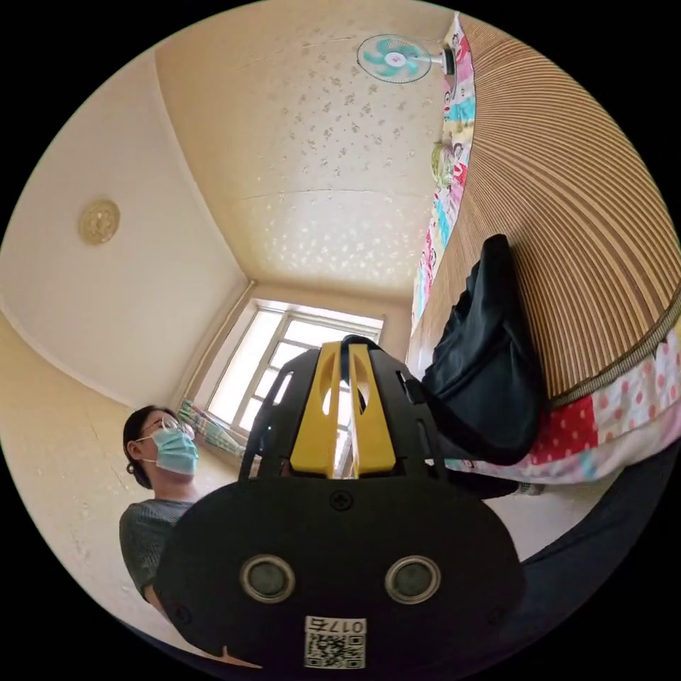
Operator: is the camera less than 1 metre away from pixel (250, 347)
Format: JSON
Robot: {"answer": false}
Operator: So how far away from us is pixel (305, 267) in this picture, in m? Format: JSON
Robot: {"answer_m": 2.22}
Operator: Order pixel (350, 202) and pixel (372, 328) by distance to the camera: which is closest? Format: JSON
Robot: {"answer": "pixel (350, 202)"}
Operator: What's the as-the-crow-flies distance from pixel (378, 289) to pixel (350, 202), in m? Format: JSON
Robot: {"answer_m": 1.01}
